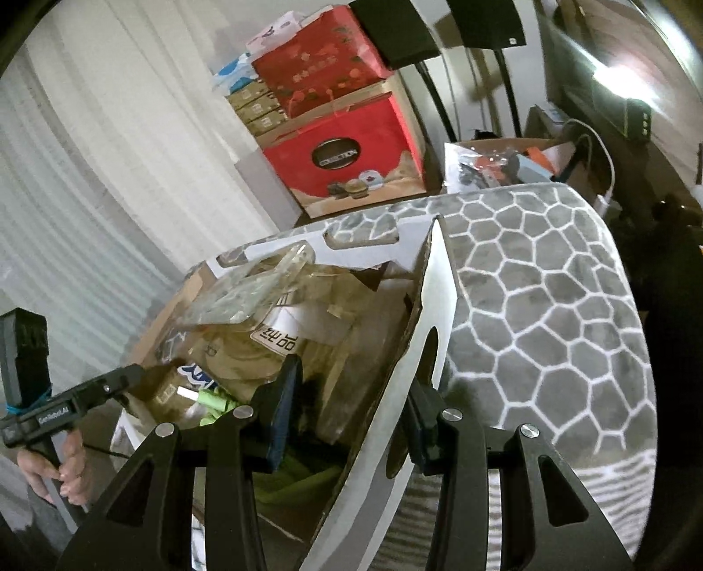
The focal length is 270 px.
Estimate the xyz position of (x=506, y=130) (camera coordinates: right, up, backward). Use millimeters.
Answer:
(566, 570, -710)

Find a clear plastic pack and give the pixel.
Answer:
[246, 286]

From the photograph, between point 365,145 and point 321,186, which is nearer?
point 365,145

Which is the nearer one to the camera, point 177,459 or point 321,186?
point 177,459

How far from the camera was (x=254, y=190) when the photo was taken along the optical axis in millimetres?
660

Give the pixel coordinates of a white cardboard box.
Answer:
(440, 281)

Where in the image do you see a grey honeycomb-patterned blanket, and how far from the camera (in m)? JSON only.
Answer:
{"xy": [549, 308], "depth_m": 0.137}

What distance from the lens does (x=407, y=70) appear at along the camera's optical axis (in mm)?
608

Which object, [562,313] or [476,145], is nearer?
[562,313]

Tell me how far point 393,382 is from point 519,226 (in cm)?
17.8

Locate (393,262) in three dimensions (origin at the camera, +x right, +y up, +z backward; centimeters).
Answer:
(2.5, 1.6, -14.8)

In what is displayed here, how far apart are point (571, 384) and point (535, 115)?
946mm

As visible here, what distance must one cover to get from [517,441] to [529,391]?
74 millimetres

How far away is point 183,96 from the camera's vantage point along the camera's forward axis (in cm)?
41.3

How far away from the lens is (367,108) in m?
0.44

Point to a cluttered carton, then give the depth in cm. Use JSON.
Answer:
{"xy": [497, 167], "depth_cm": 48.4}

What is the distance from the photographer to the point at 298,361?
4.35 inches

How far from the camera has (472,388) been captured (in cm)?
13.6

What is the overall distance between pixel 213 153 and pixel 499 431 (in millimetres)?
648

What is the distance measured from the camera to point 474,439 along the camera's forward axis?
6.3cm

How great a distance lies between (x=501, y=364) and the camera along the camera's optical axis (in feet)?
0.44
